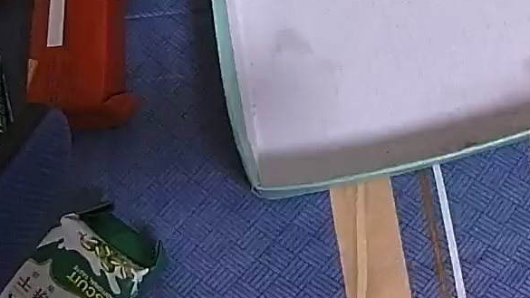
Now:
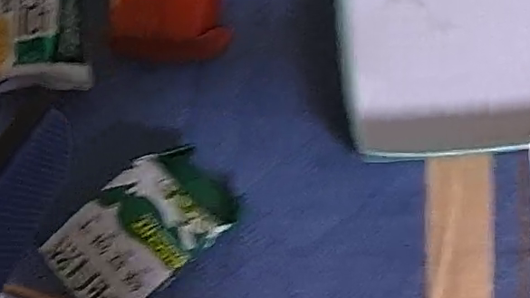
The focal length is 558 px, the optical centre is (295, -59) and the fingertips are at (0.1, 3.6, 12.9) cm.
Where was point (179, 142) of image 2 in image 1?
[100, 200]
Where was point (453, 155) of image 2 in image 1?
[352, 183]
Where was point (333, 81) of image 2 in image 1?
[226, 131]
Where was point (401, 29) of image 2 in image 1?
[291, 74]
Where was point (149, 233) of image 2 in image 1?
[81, 283]
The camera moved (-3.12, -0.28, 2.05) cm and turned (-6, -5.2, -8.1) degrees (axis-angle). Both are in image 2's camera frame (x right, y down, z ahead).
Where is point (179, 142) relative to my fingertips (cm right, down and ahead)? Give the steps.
In image 1: (100, 200)
Lens distortion: too large to triangulate
Depth ≈ 21.5 cm
Right of the camera ≈ -4.7 cm
Down from the camera ≈ 8.3 cm
Offset = (right, down, depth) − fingertips = (-4.7, 8.3, 21.5) − (0.1, 3.6, 12.9) = (-4.8, 4.7, 8.6) cm
Would closing now pinch that exact spot? no
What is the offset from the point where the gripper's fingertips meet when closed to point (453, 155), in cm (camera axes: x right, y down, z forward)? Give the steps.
In image 1: (352, 183)
Lens distortion: too large to triangulate
Depth ≈ 19.4 cm
Right of the camera ≈ 6.0 cm
Down from the camera ≈ 8.1 cm
Offset = (right, down, depth) − fingertips = (6.0, 8.1, 19.4) − (0.1, 3.6, 12.9) = (5.9, 4.5, 6.5) cm
Would closing now pinch that exact spot? no
